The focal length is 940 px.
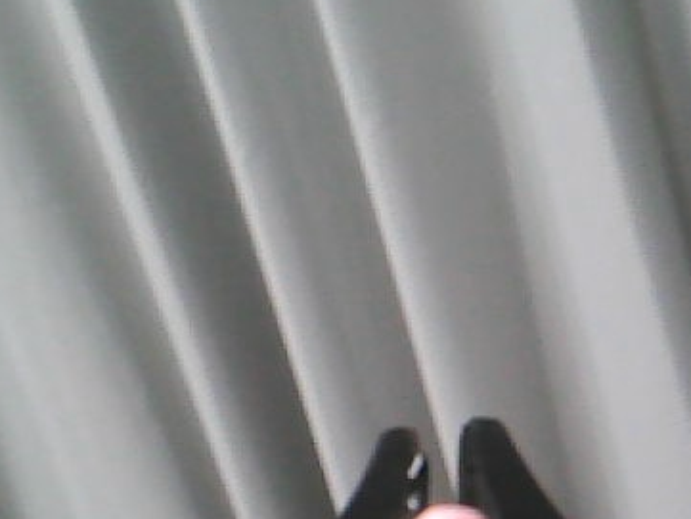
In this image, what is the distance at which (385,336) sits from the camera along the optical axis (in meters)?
0.619

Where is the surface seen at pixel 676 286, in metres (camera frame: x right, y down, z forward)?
(0.183, 0.015, 0.508)

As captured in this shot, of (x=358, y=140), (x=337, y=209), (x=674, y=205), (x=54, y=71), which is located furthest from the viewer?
(x=54, y=71)

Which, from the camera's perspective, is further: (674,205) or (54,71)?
(54,71)

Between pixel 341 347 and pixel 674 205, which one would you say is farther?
pixel 341 347

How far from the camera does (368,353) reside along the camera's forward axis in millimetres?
620

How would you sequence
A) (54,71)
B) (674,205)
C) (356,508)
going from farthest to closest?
1. (54,71)
2. (674,205)
3. (356,508)

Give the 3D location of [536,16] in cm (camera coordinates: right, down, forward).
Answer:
(10.5, -13.3, 50.7)

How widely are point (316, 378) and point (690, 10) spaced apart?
12.40 inches

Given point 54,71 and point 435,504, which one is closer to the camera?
point 435,504

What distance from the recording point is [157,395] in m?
0.686

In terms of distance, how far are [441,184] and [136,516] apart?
1.066 ft

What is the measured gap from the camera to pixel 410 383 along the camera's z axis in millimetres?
617

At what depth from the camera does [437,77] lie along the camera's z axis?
56.0cm

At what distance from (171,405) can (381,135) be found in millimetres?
265

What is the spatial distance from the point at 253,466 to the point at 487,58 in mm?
308

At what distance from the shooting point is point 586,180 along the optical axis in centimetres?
51.3

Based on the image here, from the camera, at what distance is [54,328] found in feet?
2.189

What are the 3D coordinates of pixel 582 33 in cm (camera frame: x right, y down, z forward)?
(12.6, -12.1, 49.1)

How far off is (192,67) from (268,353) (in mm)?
198

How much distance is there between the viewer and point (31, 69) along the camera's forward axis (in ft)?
2.178

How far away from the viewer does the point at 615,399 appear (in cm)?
54.1

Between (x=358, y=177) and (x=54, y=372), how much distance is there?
25.2cm
